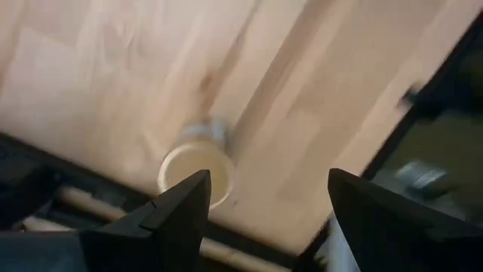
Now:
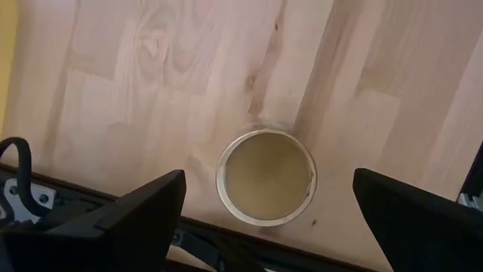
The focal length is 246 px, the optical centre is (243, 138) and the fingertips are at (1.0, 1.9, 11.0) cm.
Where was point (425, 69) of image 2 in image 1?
[341, 108]
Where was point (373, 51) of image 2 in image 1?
[308, 84]
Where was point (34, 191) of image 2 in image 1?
out of view
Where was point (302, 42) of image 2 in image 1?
[255, 60]
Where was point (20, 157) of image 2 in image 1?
out of view
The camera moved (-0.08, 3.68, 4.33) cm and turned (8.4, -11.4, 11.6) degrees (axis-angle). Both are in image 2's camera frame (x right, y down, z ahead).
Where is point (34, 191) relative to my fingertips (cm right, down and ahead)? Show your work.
Same point in image 1: out of view, so can't triangulate
Depth by eye ≈ 24.0 cm
Right of the camera ≈ -20.8 cm
Down from the camera ≈ 5.3 cm
Offset = (right, down, depth) - fingertips = (-20.8, 5.3, 24.0) - (1.0, 1.9, 11.0) = (-21.8, 3.4, 13.0) cm
Between the fingers? no
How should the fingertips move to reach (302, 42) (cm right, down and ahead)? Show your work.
Same point in image 1: (255, 60)
Lens distortion: small
Corrected for the turn = (255, 60) rotated by (-8.4, 11.4, -11.6) degrees = (291, 91)
Disparity in y = 91 - 42 = 49 px
Pixels from centre = 91 - 138 = -47 px
Depth = (focal length * move down - pixels from centre * move ahead) / disparity = (246 * 3.68 - (-47) * 4.33) / 49 = (905.28 - (-203.51)) / 49 = 1108.79 / 49 = 22.6 cm
Right of the camera = (x - centre x) * depth / focal length = (302 - 243) * 22.6 / 246 = 5.4 cm
Down from the camera = (y - centre y) * depth / focal length = (42 - 138) * 22.6 / 246 = -8.8 cm
Offset = (right, down, depth) - fingertips = (5.4, -8.8, 22.6) - (1.0, 1.9, 11.0) = (4.4, -10.7, 11.6) cm
Between the fingers? no
